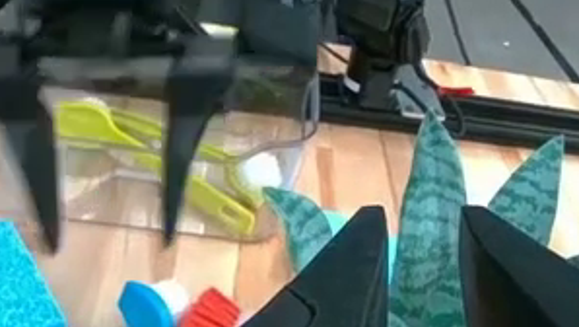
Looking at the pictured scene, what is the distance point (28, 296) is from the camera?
42.8cm

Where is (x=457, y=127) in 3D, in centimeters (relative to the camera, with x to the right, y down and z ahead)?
(18.7, -4.0, 68.4)

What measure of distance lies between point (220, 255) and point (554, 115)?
0.463 meters

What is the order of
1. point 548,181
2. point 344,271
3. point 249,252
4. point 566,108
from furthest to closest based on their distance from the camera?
point 566,108 → point 249,252 → point 548,181 → point 344,271

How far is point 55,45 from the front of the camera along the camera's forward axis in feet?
0.913

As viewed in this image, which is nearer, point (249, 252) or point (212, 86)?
point (212, 86)

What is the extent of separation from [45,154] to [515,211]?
19.9 cm

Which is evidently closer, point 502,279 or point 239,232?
point 502,279

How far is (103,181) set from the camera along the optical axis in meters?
0.502

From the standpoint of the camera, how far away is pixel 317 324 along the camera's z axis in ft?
0.219

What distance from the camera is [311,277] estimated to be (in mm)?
79

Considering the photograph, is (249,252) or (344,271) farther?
(249,252)

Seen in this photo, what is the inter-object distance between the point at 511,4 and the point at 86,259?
3.532 metres

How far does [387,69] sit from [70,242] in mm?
347

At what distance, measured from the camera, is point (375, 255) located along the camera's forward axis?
0.277 ft

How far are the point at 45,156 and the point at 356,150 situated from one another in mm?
401

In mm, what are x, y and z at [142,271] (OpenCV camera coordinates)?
(-103, 77, 478)

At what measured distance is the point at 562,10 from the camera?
11.946 ft

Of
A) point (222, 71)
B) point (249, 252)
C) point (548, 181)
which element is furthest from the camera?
point (249, 252)

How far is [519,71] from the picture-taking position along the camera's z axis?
2.850 m

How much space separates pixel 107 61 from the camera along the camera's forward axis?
0.282 metres

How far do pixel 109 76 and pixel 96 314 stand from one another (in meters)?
0.215

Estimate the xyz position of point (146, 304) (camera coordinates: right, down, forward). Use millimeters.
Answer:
(-86, 87, 412)
